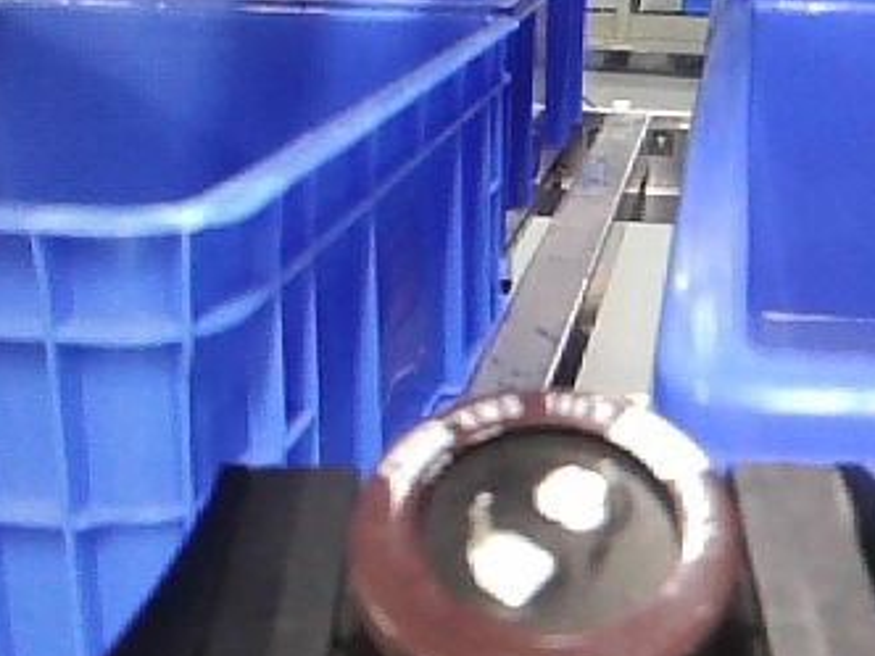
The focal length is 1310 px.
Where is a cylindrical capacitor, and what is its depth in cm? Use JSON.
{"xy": [544, 536], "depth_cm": 9.7}
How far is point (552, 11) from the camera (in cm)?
90.8
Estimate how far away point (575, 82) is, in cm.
102.8
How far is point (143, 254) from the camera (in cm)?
30.6
